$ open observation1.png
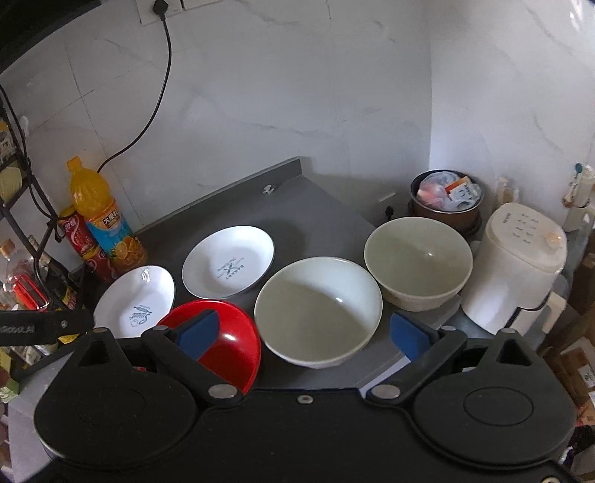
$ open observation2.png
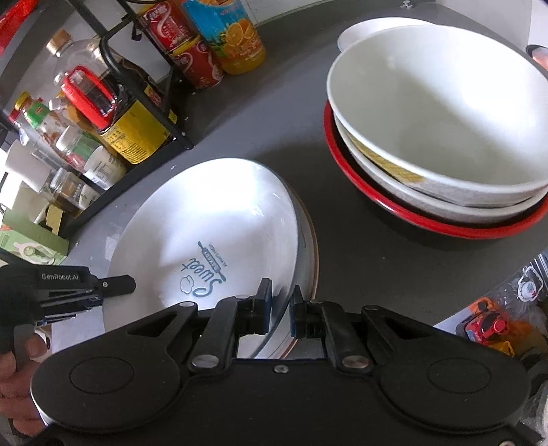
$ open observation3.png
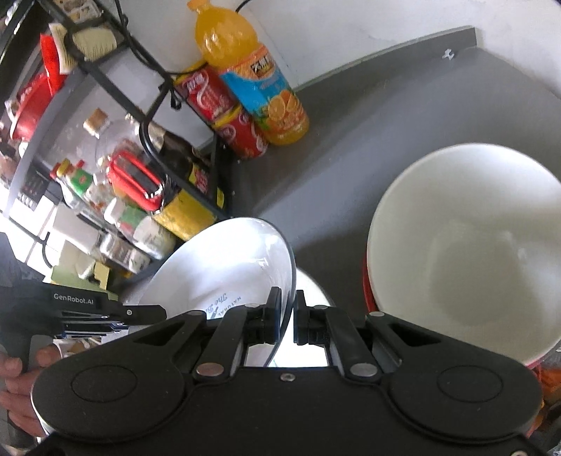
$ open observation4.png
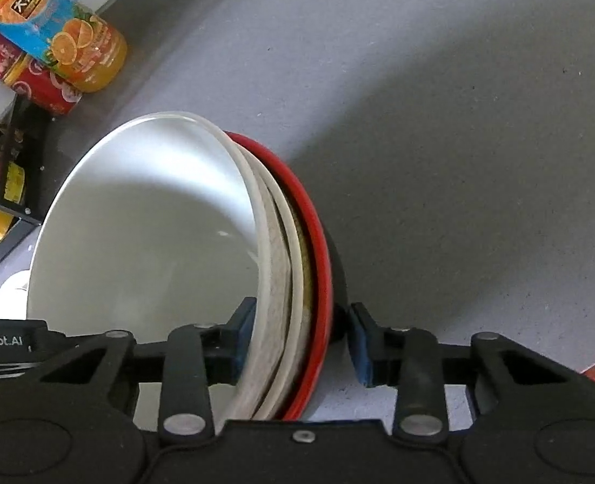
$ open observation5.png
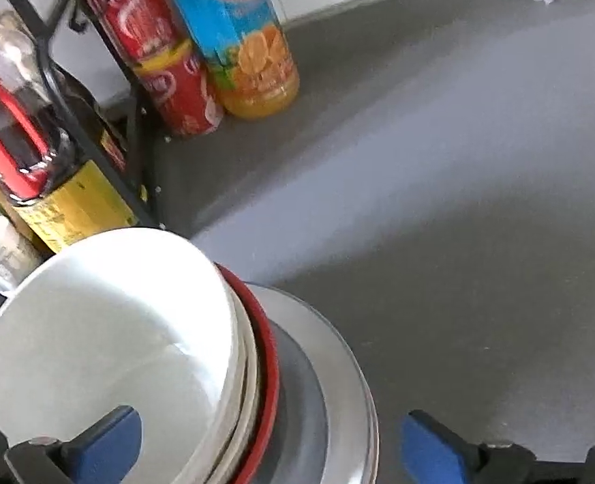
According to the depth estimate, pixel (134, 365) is 10.2in from the camera.
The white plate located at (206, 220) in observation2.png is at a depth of 8.3in.
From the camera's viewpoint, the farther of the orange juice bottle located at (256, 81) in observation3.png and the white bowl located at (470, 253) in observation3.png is the orange juice bottle.
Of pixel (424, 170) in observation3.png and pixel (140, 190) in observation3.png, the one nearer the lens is pixel (424, 170) in observation3.png.
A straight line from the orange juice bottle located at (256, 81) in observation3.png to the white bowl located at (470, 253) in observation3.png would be 13.0in long.
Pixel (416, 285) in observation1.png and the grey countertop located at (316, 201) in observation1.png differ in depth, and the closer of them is pixel (416, 285) in observation1.png.
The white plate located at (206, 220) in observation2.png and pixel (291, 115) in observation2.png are 6.3in apart.
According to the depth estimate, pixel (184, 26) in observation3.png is 11.4in from the camera.
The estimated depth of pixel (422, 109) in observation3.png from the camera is 12.6in.
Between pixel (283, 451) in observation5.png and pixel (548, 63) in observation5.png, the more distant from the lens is pixel (548, 63) in observation5.png.
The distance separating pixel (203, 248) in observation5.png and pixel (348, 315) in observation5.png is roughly 5.5in.
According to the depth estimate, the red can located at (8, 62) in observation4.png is 13.2in from the camera.
